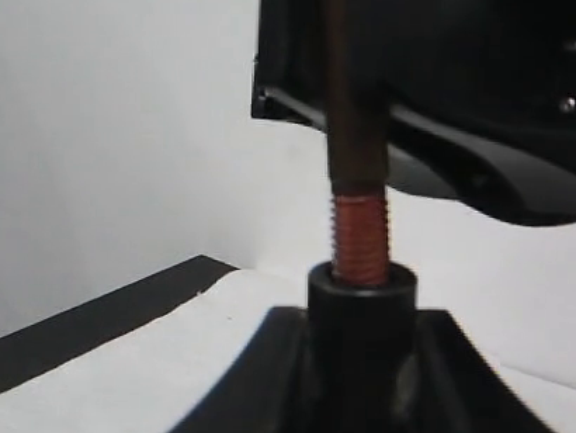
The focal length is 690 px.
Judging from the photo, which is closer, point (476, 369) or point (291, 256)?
point (476, 369)

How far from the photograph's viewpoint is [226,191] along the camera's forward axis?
0.796m

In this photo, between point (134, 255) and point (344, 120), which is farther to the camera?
point (134, 255)

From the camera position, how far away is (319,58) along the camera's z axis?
0.325ft

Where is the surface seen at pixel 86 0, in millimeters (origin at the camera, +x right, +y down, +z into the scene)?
(-233, -251, 815)

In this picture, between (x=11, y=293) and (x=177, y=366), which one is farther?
(x=11, y=293)

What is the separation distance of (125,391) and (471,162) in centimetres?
52.7

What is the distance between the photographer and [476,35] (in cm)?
10.4

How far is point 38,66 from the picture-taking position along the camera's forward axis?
0.887 meters

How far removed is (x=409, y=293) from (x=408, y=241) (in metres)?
0.640

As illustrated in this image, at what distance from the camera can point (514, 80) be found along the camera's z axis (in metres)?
0.113

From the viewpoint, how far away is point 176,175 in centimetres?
82.7

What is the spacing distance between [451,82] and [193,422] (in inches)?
2.30

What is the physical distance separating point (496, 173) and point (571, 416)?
1.964ft

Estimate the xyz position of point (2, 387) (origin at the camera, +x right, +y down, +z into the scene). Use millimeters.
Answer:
(-226, 134, 589)

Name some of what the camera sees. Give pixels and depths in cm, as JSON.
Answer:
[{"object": "coppery bolt", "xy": [342, 182], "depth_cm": 10.2}, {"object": "black sleeve", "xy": [360, 329], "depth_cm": 10.4}]

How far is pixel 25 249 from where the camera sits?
1000 mm

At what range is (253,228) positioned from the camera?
2.604ft
